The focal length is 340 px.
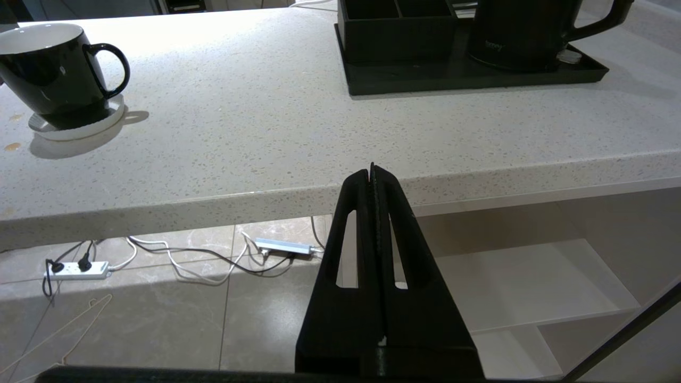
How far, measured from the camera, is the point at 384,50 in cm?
49.1

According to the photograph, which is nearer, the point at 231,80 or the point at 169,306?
the point at 231,80

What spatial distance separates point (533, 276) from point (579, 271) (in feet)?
0.319

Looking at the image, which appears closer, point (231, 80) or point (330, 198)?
point (330, 198)

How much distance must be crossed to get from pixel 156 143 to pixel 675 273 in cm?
83.6

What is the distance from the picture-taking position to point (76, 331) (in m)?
1.155

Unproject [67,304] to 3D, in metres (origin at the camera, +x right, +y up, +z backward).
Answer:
(-0.994, -0.404, -1.222)

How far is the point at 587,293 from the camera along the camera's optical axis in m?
0.644

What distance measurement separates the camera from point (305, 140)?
0.375m

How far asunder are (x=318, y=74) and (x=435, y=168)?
25.1 cm

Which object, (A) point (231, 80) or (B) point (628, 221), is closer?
(A) point (231, 80)

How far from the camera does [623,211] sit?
2.083 ft

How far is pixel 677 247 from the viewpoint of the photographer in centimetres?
56.2

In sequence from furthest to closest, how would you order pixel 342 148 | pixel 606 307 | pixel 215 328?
pixel 215 328
pixel 606 307
pixel 342 148

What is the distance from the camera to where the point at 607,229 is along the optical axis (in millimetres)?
675

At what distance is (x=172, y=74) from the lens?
0.506 m

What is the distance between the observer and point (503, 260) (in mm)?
693

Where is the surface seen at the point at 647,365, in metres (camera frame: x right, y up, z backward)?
(0.648, -0.362, -0.704)

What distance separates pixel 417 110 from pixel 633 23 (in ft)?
1.692

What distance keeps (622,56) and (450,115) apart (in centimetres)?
33.7

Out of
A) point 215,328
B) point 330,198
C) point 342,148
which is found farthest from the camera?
point 215,328

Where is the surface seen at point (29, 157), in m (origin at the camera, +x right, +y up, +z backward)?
(-0.338, 0.039, -0.364)

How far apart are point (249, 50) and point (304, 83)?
165 mm
